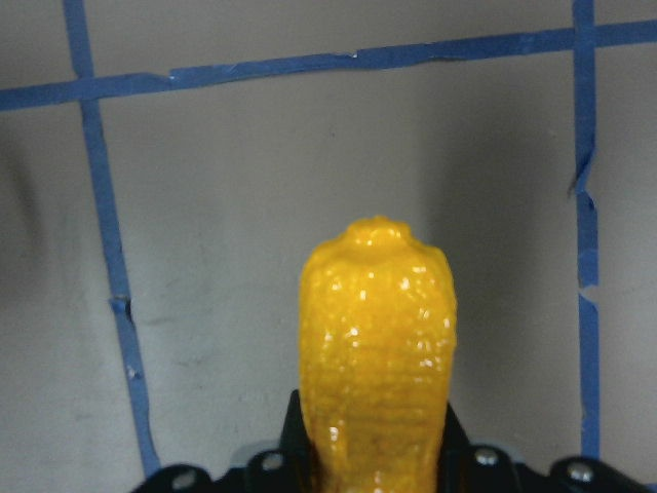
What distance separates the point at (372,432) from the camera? 12.4 cm.
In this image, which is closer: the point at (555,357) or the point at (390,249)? The point at (390,249).
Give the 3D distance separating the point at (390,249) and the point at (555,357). 16.2 cm.
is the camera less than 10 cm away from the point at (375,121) No.
